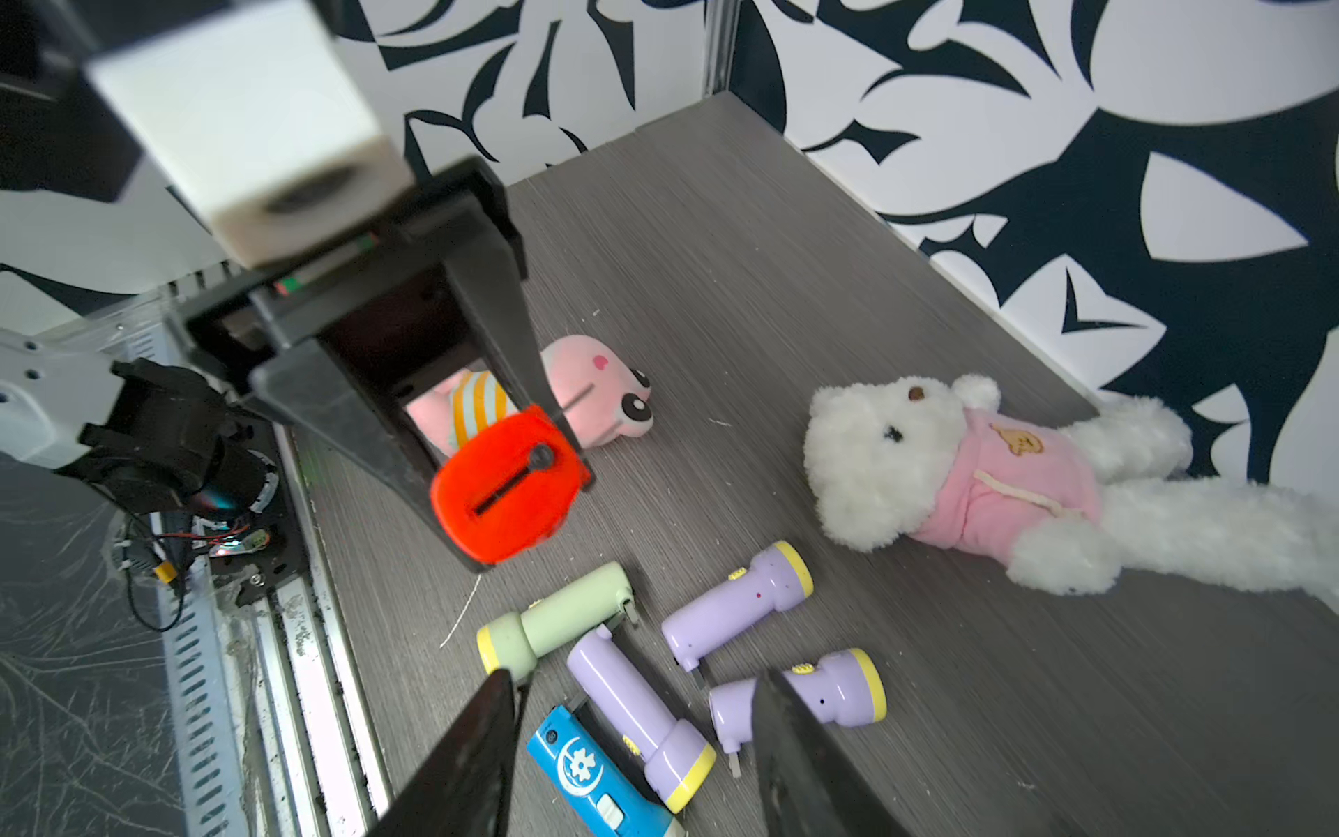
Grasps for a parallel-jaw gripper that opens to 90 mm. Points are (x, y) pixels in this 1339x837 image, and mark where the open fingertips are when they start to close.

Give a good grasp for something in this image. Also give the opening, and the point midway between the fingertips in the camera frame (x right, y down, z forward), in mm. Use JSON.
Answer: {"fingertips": [[713, 573], [752, 644]], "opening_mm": 59, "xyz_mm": [71, 141, 383]}

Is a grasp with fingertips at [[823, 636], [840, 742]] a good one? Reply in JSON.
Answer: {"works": true}

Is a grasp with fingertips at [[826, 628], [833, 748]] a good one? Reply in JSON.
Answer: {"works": true}

